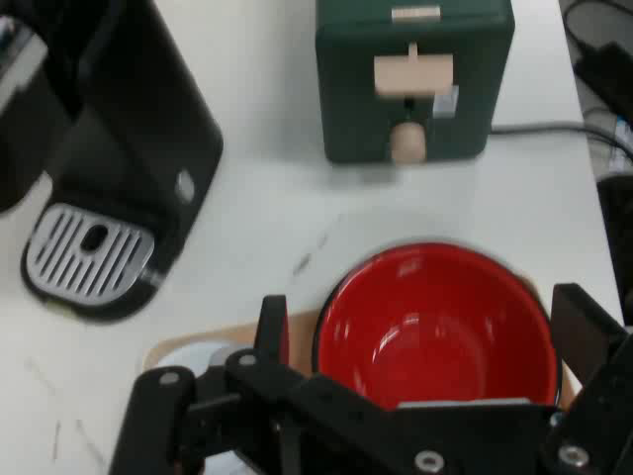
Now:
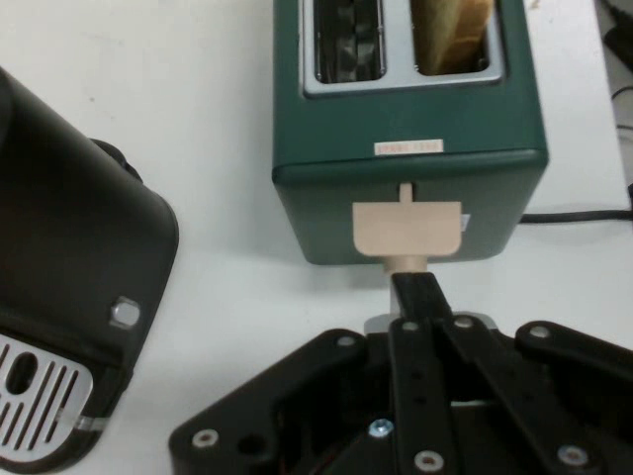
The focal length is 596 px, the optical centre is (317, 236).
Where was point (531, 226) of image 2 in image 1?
[503, 136]
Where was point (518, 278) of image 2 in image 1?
[497, 171]
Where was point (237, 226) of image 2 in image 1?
[269, 140]
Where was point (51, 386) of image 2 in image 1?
[119, 247]
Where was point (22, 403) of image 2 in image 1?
[93, 261]
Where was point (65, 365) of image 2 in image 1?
[131, 233]
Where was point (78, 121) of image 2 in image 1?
hidden
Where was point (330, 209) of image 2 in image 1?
[355, 78]
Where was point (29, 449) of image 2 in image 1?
[98, 295]
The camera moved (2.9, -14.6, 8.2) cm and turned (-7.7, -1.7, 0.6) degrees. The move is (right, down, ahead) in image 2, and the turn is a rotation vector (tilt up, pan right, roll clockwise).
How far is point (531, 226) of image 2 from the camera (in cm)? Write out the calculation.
Match in image 1: (503, 136)
Lens distortion: small
Without the rotation = (503, 136) rotated by (7.7, 1.7, -0.6) degrees = (528, 48)
Disparity in y = 48 - 226 = -178 px
Pixels from centre = 48 - 236 = -188 px
Depth = (focal length * move down - pixels from centre * move ahead) / disparity = (596 * (-14.6) - (-188) * 8.2) / (-178) = (-8701.6 - (-1541.6)) / (-178) = -7160 / (-178) = 40.2 cm
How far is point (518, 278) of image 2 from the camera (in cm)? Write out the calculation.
Match in image 1: (497, 171)
Lens distortion: small
Without the rotation = (497, 171) rotated by (7.7, 1.7, -0.6) degrees = (520, 85)
Disparity in y = 85 - 278 = -193 px
Pixels from centre = 85 - 236 = -151 px
Depth = (focal length * move down - pixels from centre * move ahead) / disparity = (596 * (-14.6) - (-151) * 8.2) / (-193) = (-8701.6 - (-1238.2)) / (-193) = -7463.4 / (-193) = 38.7 cm
